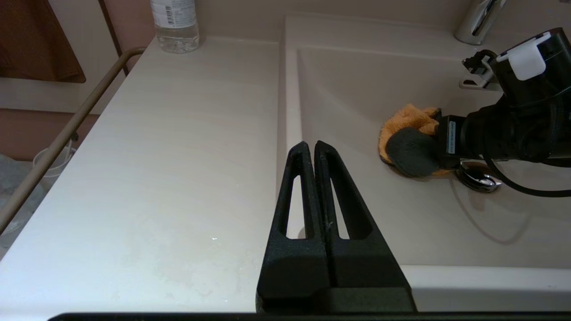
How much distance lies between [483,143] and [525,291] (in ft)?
0.586

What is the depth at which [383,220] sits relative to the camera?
1.189 feet

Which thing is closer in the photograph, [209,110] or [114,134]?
[114,134]

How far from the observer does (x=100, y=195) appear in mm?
281

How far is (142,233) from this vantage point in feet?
0.844

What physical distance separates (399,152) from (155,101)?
0.340 m

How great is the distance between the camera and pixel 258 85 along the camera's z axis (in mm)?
434

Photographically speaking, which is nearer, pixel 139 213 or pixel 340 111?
pixel 139 213

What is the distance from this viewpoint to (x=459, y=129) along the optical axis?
35.0 centimetres

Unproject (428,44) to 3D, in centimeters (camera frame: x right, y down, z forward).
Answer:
(22.6, -19.1, 45.0)

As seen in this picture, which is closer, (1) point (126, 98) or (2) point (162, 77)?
(1) point (126, 98)

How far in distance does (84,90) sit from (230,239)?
0.569 meters

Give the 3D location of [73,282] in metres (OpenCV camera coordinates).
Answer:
(-0.165, 0.091, 0.224)

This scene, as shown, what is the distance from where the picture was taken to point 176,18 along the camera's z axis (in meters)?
0.433

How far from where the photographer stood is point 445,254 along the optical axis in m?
0.339

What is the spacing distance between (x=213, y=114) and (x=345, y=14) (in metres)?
0.295

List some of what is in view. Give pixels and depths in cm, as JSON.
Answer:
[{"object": "bunched towel", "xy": [408, 129], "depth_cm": 40.4}, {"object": "counter", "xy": [156, 156], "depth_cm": 32.0}, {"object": "metal rail", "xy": [67, 134], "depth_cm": 35.8}, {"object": "round chrome drain plug", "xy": [478, 179], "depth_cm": 41.4}]

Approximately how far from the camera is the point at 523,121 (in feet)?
0.913
